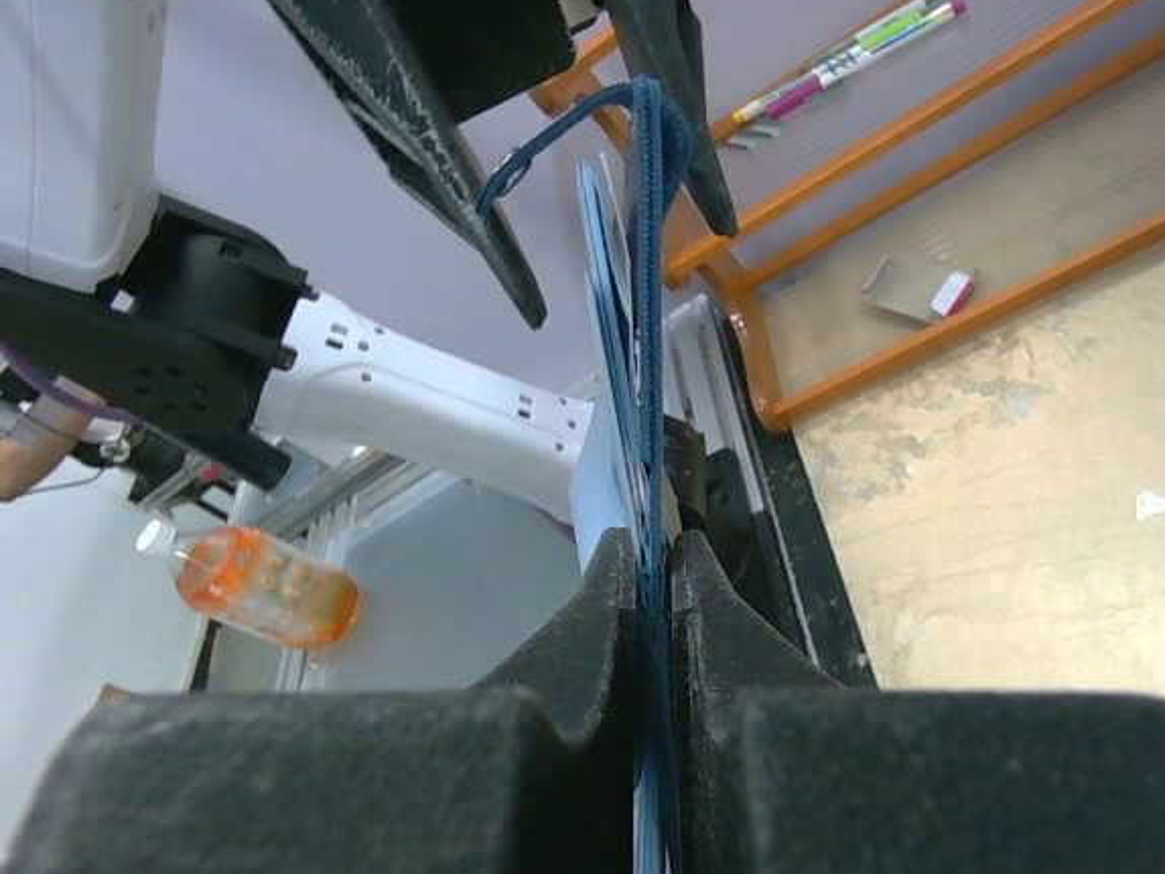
- width of the orange bottle seen at (240, 576) (centimetres): 9.2
